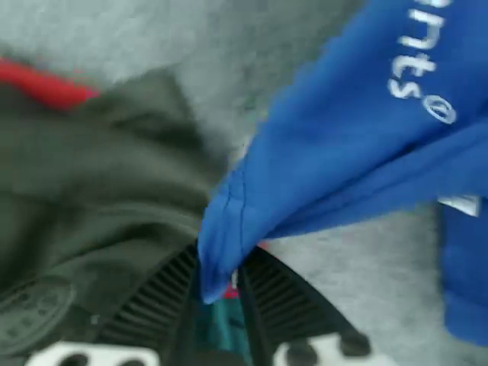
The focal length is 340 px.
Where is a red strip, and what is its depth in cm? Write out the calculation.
Location: (46, 86)
Opposite edges: (40, 102), (50, 74)
Apparent size = sqrt((50 - 40)**2 + (102 - 74)**2) = 30 px
Physical size ~ 1.5 cm
Distance from the camera = focal length * physical size / apparent size = 340 * 1.5 / 30 = 17.0 cm
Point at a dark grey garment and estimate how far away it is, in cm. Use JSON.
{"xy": [91, 191], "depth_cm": 14.3}
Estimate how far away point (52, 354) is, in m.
0.072
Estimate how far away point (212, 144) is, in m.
0.181
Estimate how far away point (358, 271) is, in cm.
19.8
